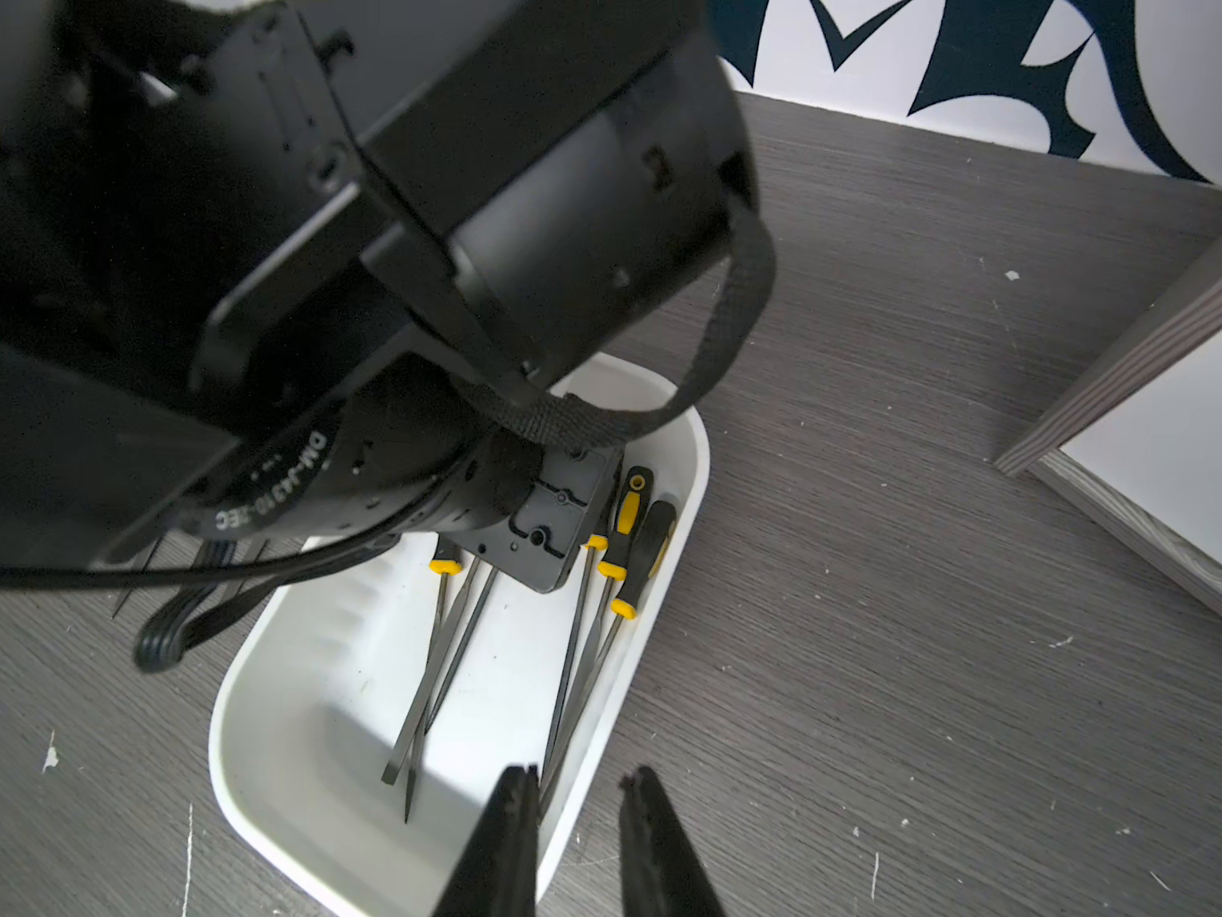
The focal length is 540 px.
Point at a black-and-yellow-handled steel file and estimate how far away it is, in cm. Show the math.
Pixel: (640, 478)
Endpoints: (609, 577), (643, 467)
Size in pixels = √((643 − 609)² + (577 − 467)²) = 115 px
Physical size ≈ 5.9 cm
Distance from the camera = focal length × physical size / size in pixels = 540 × 5.9 / 115 = 27.7 cm
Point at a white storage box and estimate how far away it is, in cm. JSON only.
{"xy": [320, 685], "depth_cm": 27.9}
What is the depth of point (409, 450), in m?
0.115
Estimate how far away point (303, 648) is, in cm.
26.4
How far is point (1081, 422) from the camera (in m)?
0.238
